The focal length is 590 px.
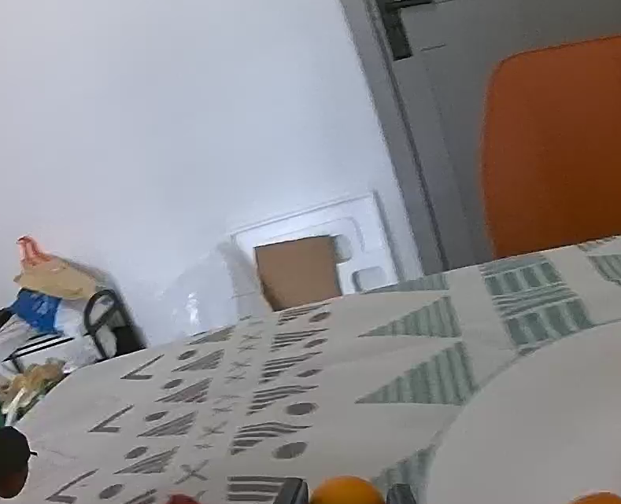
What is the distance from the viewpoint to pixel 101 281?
1.959 metres

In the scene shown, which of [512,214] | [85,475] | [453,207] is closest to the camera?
[85,475]

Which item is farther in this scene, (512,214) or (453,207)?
(453,207)

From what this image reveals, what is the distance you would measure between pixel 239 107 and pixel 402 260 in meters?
0.665

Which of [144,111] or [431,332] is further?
[144,111]

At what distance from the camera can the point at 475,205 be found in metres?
1.659

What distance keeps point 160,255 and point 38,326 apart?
1.545 ft

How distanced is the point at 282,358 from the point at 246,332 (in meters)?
0.082

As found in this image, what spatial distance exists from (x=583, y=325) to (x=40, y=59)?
1.874 meters

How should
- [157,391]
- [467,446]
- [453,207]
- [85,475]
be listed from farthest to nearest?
[453,207], [157,391], [85,475], [467,446]

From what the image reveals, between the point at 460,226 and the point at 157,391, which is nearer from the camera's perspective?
the point at 157,391

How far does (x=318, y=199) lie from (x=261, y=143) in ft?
0.775

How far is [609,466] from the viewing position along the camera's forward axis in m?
0.223

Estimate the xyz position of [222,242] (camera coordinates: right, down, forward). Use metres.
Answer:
(-0.268, -0.032, 1.786)

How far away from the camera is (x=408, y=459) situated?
0.282 meters

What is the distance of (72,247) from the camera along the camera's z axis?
1.940 meters

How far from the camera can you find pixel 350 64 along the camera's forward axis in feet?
5.238

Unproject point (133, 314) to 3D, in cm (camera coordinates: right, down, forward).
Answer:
(-61.8, 20.2, 198.5)

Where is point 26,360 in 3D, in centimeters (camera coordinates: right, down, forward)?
(-102.6, 35.0, 191.5)

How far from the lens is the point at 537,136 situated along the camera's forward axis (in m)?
0.652

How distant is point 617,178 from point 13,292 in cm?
206.1

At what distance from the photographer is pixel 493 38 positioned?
1494 mm

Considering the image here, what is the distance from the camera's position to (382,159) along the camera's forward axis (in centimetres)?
167.5
